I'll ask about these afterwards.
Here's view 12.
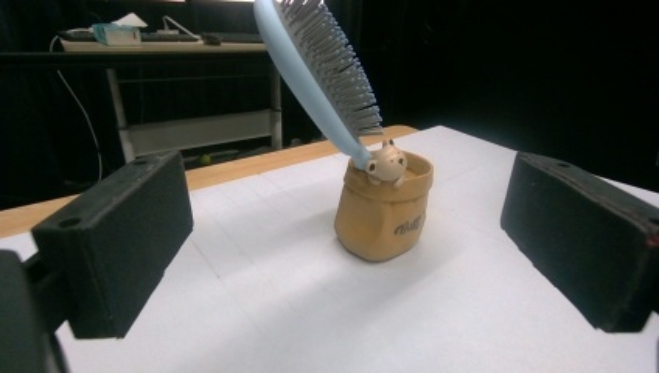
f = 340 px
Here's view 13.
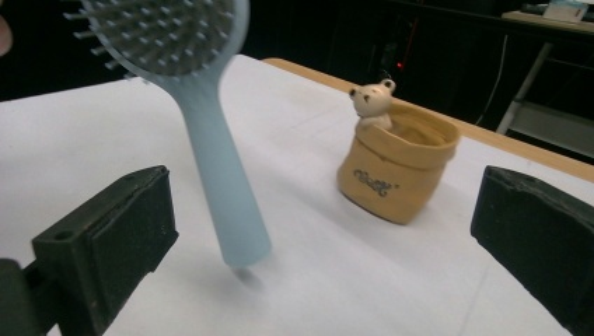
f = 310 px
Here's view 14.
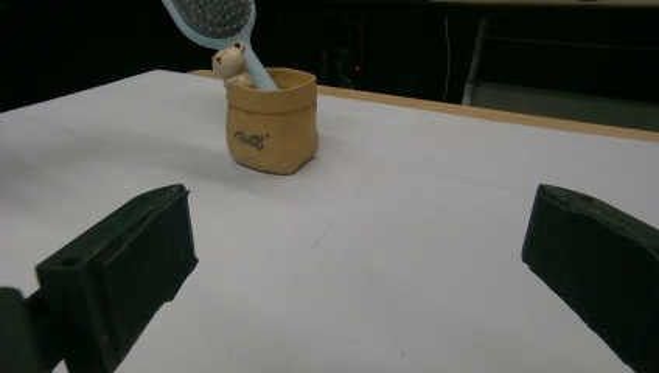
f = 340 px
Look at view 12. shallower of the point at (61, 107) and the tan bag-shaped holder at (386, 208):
The tan bag-shaped holder at (386, 208)
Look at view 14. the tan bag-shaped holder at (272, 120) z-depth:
27.3 cm
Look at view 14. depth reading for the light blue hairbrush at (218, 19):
28.0 cm
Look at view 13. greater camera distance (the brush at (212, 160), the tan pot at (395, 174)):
The tan pot
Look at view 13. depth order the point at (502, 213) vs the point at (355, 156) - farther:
The point at (355, 156)
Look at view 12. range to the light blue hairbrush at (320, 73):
19.6 cm
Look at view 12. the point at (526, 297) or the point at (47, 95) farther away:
The point at (47, 95)
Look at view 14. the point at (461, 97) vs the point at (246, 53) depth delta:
135.1 cm
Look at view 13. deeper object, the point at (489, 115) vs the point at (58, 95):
The point at (489, 115)
